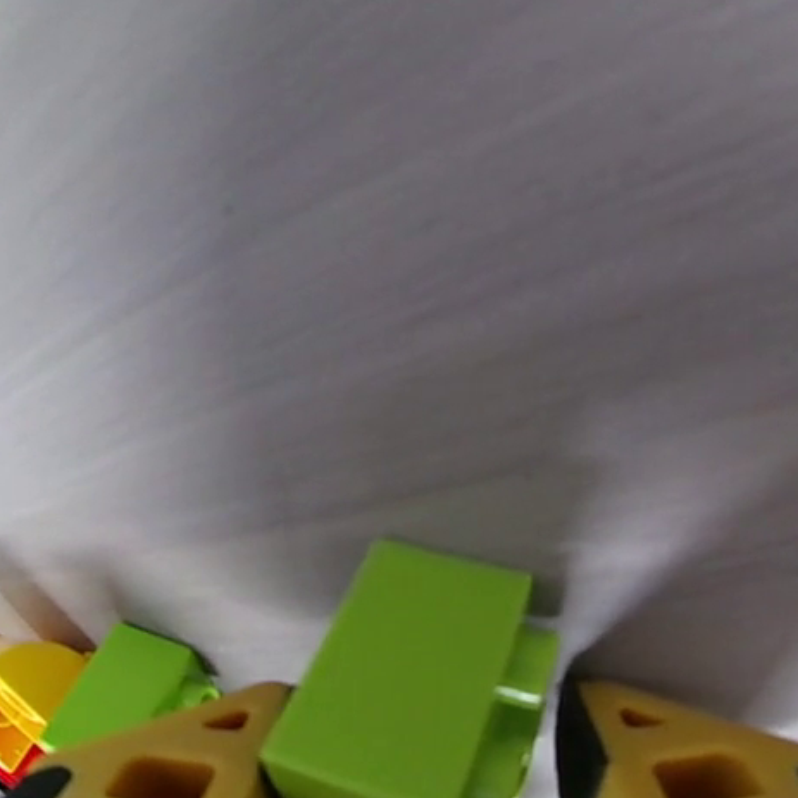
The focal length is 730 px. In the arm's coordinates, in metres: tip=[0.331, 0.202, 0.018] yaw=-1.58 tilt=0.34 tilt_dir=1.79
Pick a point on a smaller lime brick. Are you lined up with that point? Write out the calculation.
Smaller lime brick: pixel (399, 747)
Going straight down, the gripper lands at: (475, 684)
Gap right in the picture ≈ 0.000 m
Gap up in the picture ≈ 0.024 m (measured parallel to the ground, though from here the point appears below the landing spot)
Picture right, in the arm's axes = (cos(yaw), sin(yaw)) = (cos(-1.58), sin(-1.58)) = (-0.009, -1.000)
Picture up, in the arm's axes = (-sin(yaw), cos(yaw)) = (1.000, -0.009)
Move = gap right × picture right + gap up × picture up = 0.000 × (-0.009, -1.000) + 0.024 × (1.000, -0.009) = (0.024, 0.000) m
Target = tip + move = (0.331, 0.202) + (0.024, 0.000) = (0.355, 0.202) m
Distance to move = √(0.024² + 0.000²) = 0.024 m
Lined up (within 0.02 m)? 0.024 ≥ 0.02, so no
